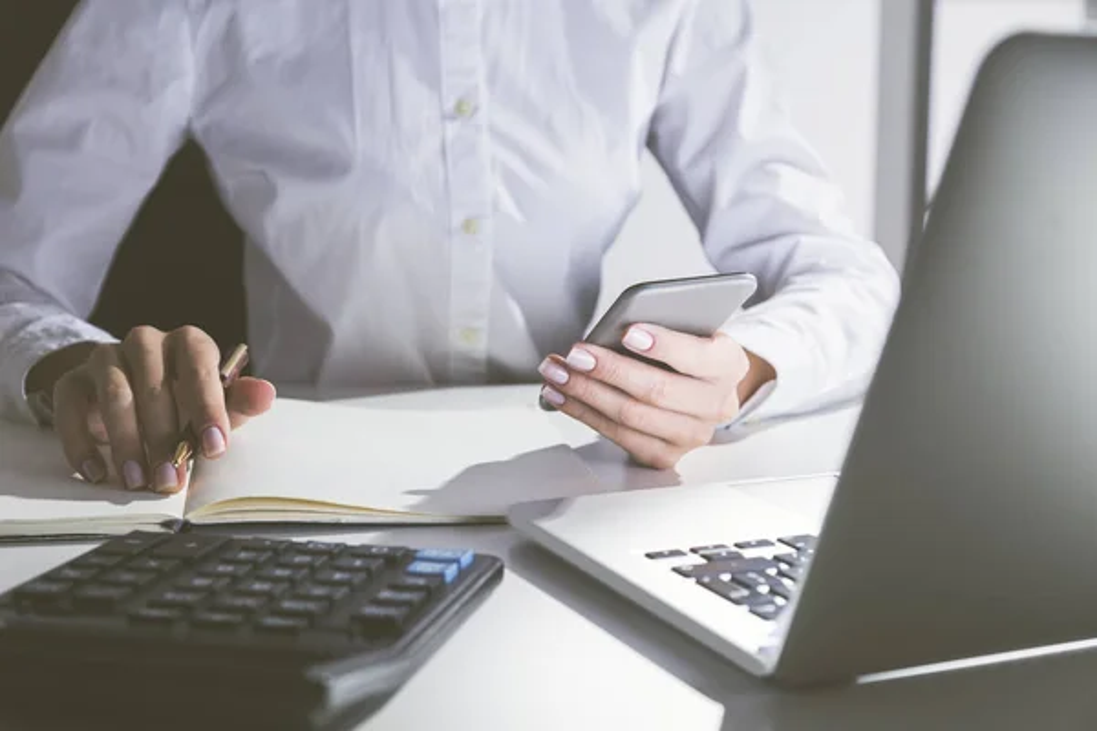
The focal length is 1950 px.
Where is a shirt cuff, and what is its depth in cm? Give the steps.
Position in the image: (783, 364)
Opposite edges: (763, 320), (787, 413)
Apparent span = sqrt((787 - 763)**2 + (413 - 320)**2) = 96 px
Real span ~ 4.9 cm
Distance = focal length * real span / apparent span = 1950 * 4.9 / 96 = 99.5 cm
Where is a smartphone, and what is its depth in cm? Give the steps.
Position in the image: (671, 309)
Opposite edges: (540, 401), (756, 282)
Apparent span = sqrt((756 - 540)**2 + (401 - 282)**2) = 247 px
Real span ~ 10.5 cm
Distance = focal length * real span / apparent span = 1950 * 10.5 / 247 = 82.9 cm
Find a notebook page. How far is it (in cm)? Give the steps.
Position in the image: (392, 461)
Opposite edges: (198, 465), (582, 461)
Apparent span = sqrt((582 - 198)**2 + (465 - 461)**2) = 384 px
Real span ~ 16.7 cm
Distance = focal length * real span / apparent span = 1950 * 16.7 / 384 = 84.8 cm
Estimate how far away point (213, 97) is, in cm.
120.3
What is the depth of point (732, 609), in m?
0.65
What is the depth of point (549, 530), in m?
0.73
